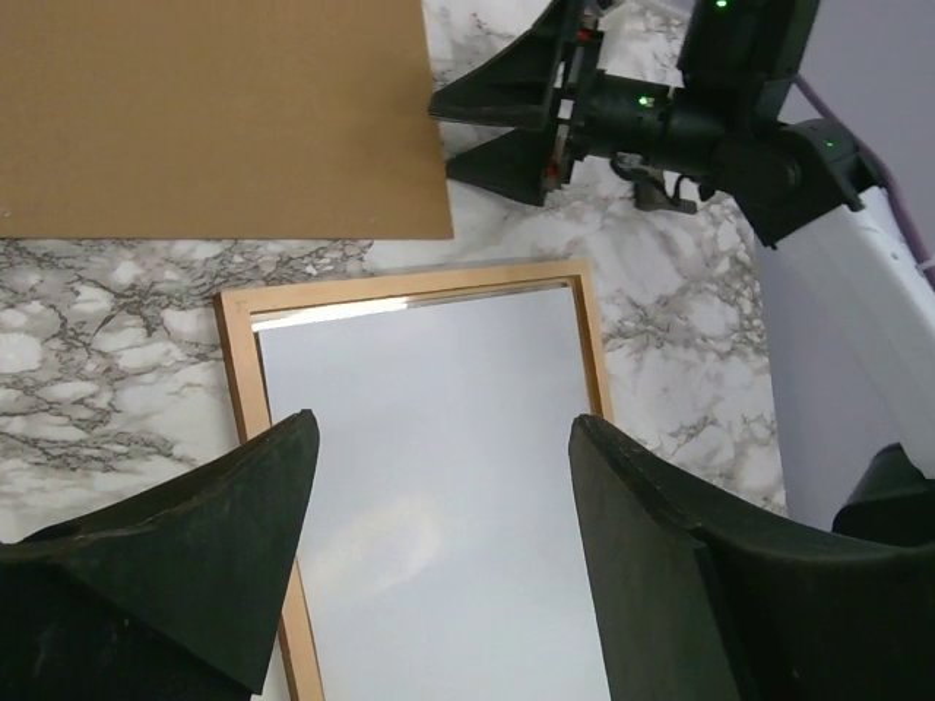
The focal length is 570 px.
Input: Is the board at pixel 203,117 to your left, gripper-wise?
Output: Yep
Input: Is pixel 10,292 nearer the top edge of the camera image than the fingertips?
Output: Yep
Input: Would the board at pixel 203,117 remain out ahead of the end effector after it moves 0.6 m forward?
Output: Nope
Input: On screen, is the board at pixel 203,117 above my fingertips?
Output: Yep
